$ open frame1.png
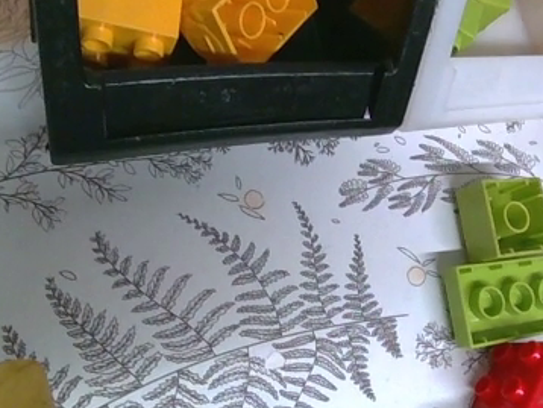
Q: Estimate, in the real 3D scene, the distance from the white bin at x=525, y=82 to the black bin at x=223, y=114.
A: About 13 cm
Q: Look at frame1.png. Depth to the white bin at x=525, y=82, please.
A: About 23 cm
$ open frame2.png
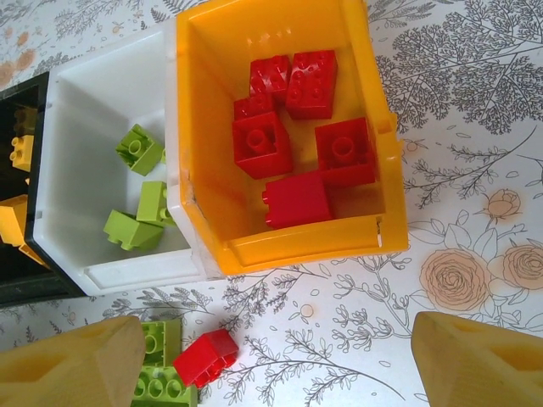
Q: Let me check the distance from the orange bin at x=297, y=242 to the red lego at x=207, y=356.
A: About 10 cm
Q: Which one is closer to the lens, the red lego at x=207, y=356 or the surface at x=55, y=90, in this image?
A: The red lego at x=207, y=356
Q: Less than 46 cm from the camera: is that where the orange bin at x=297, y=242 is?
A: Yes
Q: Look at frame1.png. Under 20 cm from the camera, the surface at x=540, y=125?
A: No
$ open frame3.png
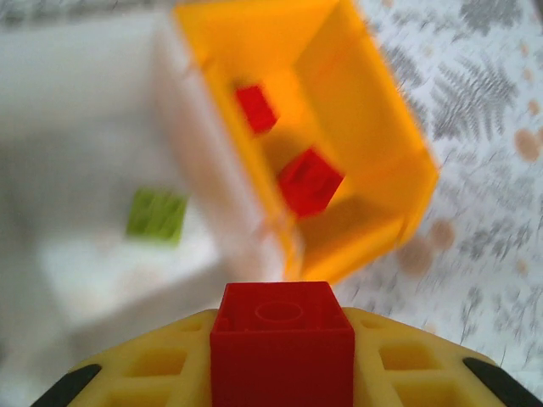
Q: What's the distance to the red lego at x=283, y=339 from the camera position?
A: About 6 cm
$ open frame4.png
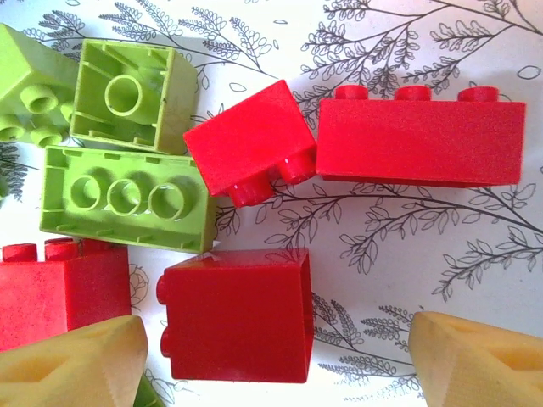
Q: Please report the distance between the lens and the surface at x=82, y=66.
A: About 10 cm
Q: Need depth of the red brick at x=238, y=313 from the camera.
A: About 9 cm
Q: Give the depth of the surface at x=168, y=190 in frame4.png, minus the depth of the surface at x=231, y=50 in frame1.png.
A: -9 cm
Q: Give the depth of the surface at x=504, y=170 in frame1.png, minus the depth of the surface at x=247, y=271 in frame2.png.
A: 4 cm
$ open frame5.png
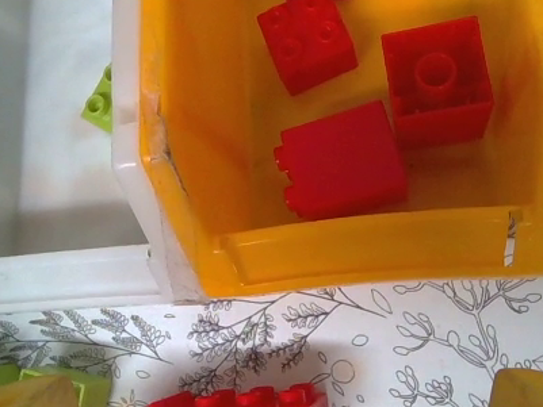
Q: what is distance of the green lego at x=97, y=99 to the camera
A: About 23 cm
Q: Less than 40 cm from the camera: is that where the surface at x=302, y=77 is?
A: Yes
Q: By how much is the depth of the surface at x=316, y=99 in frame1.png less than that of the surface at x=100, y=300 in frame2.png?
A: 10 cm
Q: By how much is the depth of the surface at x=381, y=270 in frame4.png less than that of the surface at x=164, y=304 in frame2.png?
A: 16 cm
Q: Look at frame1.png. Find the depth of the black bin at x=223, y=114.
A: About 19 cm
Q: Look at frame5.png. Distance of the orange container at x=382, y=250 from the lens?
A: About 17 cm
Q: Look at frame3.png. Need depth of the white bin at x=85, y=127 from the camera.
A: About 21 cm
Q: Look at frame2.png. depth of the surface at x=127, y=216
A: About 26 cm
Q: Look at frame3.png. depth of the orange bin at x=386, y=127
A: About 22 cm
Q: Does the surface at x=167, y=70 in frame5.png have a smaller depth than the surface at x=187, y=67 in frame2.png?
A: Yes
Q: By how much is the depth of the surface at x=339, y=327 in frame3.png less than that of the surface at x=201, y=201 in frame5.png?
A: 10 cm
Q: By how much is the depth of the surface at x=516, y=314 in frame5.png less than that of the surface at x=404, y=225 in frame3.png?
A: 4 cm
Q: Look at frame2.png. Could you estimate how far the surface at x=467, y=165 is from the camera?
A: About 22 cm
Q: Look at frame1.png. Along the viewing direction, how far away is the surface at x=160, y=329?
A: About 20 cm
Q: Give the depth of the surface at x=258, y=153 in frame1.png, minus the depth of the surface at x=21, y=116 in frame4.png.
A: 12 cm
